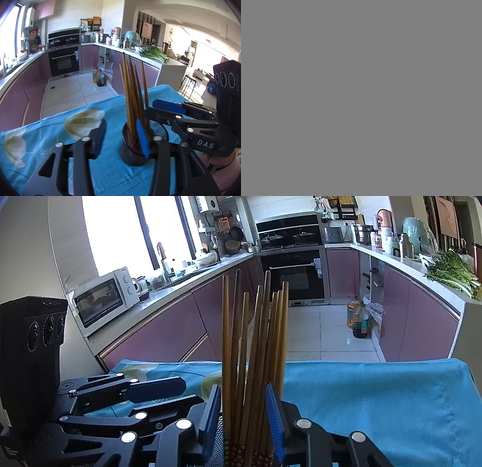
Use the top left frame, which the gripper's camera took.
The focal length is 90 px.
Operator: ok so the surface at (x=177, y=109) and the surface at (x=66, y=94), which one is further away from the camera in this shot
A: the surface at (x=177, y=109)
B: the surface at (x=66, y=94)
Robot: B
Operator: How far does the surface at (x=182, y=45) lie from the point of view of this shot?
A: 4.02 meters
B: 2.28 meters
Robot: A
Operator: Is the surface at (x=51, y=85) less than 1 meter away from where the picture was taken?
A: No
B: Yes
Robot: A
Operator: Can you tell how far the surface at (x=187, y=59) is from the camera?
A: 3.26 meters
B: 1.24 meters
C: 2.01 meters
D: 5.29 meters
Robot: C
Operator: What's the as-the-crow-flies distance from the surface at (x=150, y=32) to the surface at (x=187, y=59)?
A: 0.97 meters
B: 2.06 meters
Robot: B
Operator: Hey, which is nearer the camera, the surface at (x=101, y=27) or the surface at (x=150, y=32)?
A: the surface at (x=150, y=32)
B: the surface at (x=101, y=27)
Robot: B
